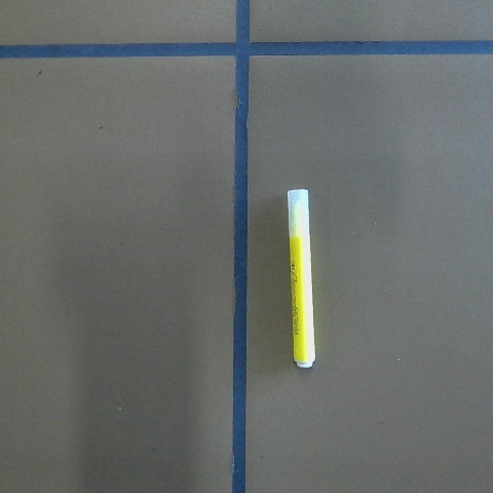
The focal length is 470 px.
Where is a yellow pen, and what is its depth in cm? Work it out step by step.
Position in the image: (299, 197)
Edges: (297, 190), (304, 367)
Size in the image = √((304 − 297)² + (367 − 190)²) = 177 px
True size ≈ 13.1 cm
Distance from the camera = focal length × true size / size in the image = 470 × 13.1 / 177 = 34.8 cm
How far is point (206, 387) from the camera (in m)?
0.367
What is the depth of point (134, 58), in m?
0.369
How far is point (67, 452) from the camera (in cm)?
37.1
